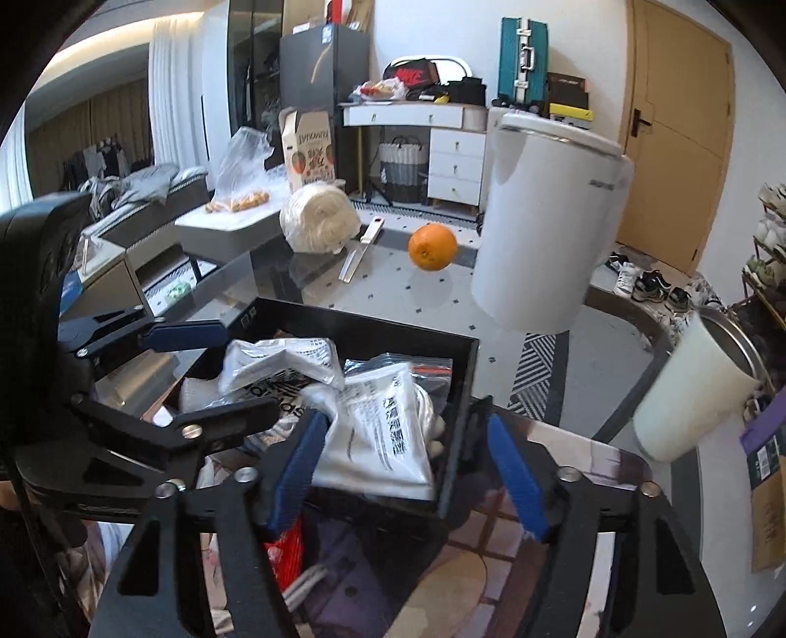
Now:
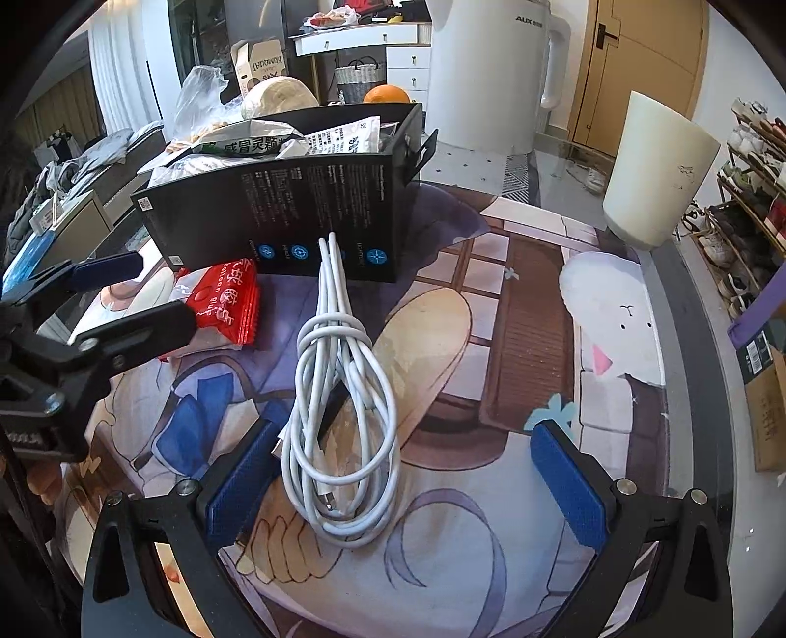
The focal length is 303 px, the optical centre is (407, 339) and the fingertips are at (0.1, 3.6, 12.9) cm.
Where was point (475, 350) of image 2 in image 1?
[484, 608]
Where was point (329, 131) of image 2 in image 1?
[362, 381]
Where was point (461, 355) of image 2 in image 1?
[472, 612]
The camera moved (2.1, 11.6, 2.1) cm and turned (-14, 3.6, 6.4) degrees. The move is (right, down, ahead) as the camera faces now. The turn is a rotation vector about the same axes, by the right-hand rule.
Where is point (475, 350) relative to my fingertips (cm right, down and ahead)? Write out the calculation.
Same point in image 1: (484, 608)
Lens distortion: too large to triangulate
Depth by eye ≈ 13.8 cm
Right of the camera = (x - centre x) × depth / focal length = (475 - 407) × 13.8 / 303 = 3.1 cm
Down from the camera = (y - centre y) × depth / focal length = (350 - 339) × 13.8 / 303 = 0.5 cm
From the fingertips = (right, down, depth) - fingertips = (3.1, 0.5, 13.8) - (0.1, 3.6, 12.9) = (3.0, -3.1, 0.9) cm
Between the fingers? no
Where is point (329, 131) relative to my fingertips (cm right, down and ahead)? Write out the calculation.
Same point in image 1: (362, 381)
Lens distortion: too large to triangulate
Depth by eye ≈ 15.3 cm
Right of the camera ≈ -5.0 cm
Down from the camera ≈ -13.2 cm
From the fingertips = (right, down, depth) - fingertips = (-5.0, -13.2, 15.3) - (0.1, 3.6, 12.9) = (-5.1, -16.8, 2.4) cm
Between the fingers? no
